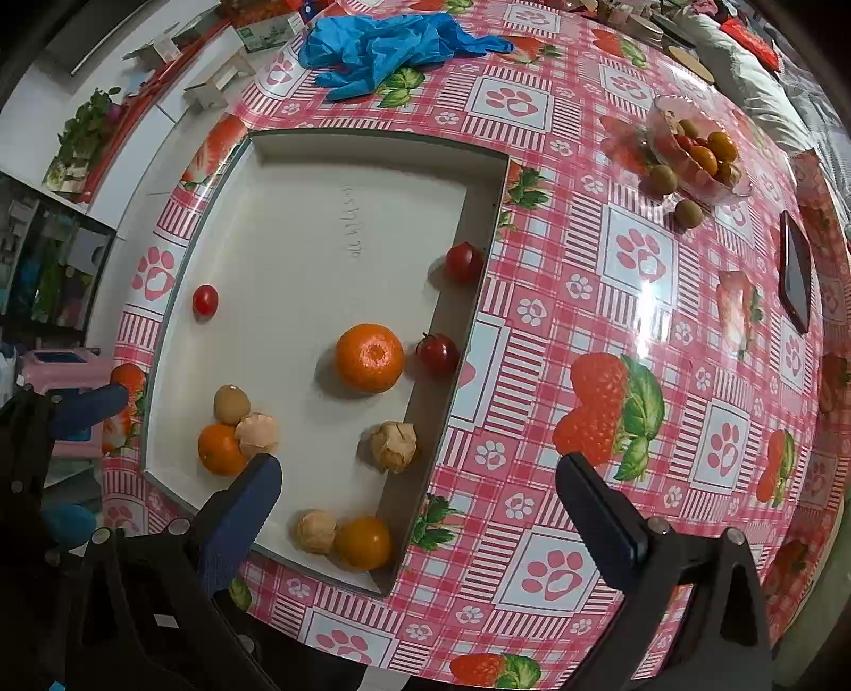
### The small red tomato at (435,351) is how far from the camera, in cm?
Approx. 18 cm.

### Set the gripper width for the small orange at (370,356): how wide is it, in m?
Approx. 0.04 m.

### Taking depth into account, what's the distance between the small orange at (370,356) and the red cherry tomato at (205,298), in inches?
Approx. 6 in.

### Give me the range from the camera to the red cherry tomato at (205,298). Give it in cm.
Approx. 20 cm.

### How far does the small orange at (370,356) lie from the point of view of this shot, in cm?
Approx. 18 cm.

